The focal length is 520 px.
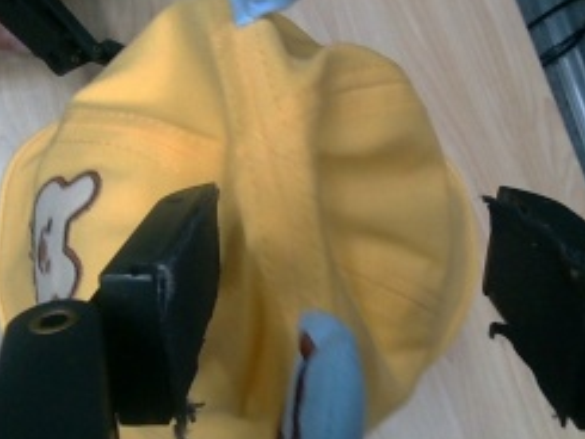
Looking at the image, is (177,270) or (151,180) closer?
(177,270)

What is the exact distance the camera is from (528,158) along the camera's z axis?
46.6cm

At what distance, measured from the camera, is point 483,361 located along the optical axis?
424mm

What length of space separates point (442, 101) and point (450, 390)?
0.24 metres

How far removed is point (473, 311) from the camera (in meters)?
0.43

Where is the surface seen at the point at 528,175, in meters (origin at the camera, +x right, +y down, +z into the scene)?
(0.214, -0.040, 0.462)

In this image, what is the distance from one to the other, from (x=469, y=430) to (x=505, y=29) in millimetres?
362

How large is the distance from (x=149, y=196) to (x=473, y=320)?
0.37m

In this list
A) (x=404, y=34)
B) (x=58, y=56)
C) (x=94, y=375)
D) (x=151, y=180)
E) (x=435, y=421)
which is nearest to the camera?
(x=94, y=375)

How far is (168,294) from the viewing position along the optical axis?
0.07 metres

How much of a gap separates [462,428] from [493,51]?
0.34 metres

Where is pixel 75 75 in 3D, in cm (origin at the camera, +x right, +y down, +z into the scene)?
(-16.5, -11.0, 39.4)

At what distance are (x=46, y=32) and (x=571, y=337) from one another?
35.5 cm

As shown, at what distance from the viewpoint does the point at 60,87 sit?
1.280 feet

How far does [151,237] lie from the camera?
0.266 feet

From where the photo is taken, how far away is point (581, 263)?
0.07 metres

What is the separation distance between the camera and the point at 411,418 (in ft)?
1.32

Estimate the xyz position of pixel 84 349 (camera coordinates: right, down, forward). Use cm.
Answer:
(-2.5, 1.6, 6.3)

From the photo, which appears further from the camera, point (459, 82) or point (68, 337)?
point (459, 82)

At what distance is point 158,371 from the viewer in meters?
0.07

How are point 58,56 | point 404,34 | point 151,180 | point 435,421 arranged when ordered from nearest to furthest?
point 151,180 → point 58,56 → point 435,421 → point 404,34

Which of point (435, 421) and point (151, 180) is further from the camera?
point (435, 421)
